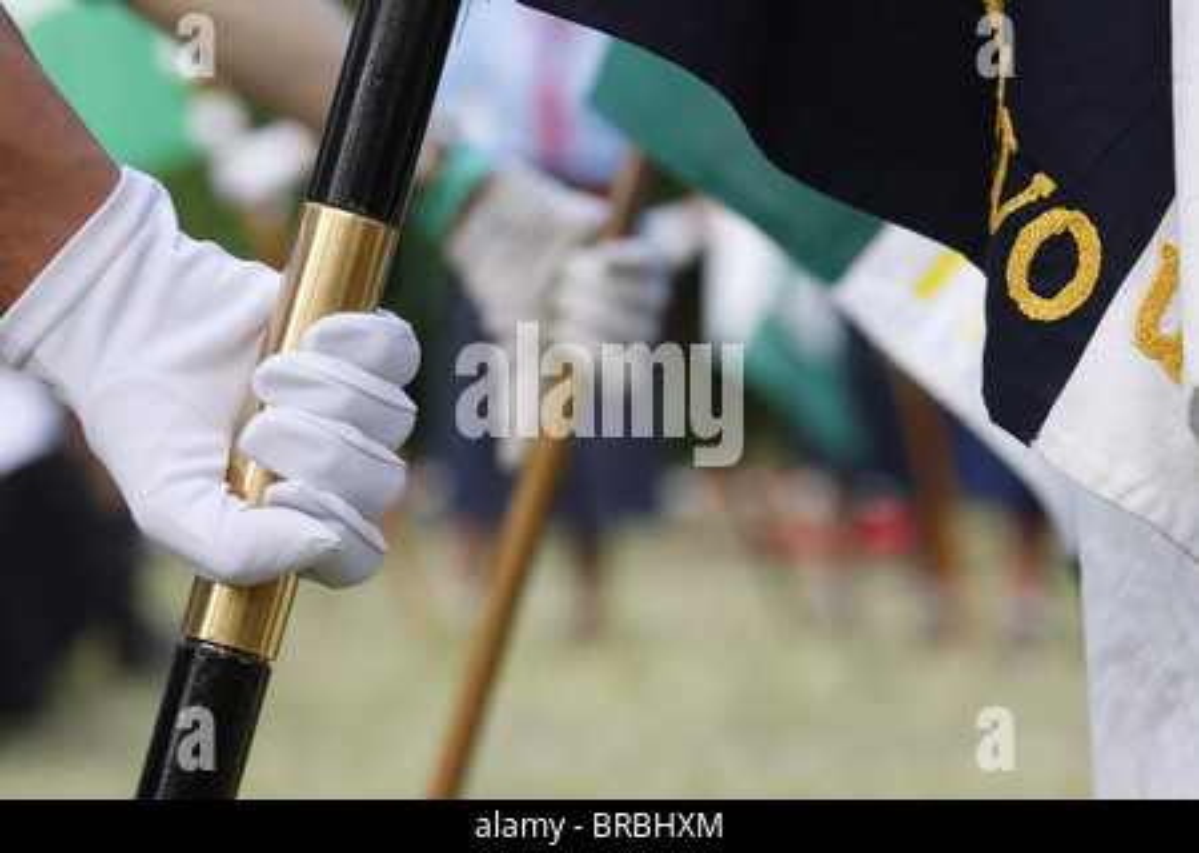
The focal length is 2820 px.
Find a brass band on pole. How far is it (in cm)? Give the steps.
Position in the image: (305, 299)
Opposite edges: (225, 646), (347, 214)
Size in the image = √((347 - 225)² + (646 - 214)²) = 449 px
Real size ≈ 18.3 cm
Depth = focal length · real size / size in the image = 2820 · 18.3 / 449 = 114.9 cm
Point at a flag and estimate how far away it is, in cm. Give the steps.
Position in the image: (827, 257)
Opposite edges: (603, 65), (1072, 529)
Size in the image = √((1072 - 603)² + (529 - 65)²) = 660 px
Real size ≈ 39.1 cm
Depth = focal length · real size / size in the image = 2820 · 39.1 / 660 = 167.1 cm
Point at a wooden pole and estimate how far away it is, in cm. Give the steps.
Position in the image: (523, 529)
Opposite edges: (443, 795), (640, 155)
Size in the image = √((640 - 443)² + (795 - 155)²) = 670 px
Real size ≈ 41.8 cm
Depth = focal length · real size / size in the image = 2820 · 41.8 / 670 = 175.9 cm
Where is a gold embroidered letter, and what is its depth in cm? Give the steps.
Position in the image: (1155, 318)
Opposite edges: (1163, 243), (1171, 377)
Size in the image = √((1171 - 1163)² + (377 - 243)²) = 134 px
Real size ≈ 5.5 cm
Depth = focal length · real size / size in the image = 2820 · 5.5 / 134 = 115.7 cm
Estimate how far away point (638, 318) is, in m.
1.771
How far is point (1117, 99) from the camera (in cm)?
116.8
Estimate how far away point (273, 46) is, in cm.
153.1
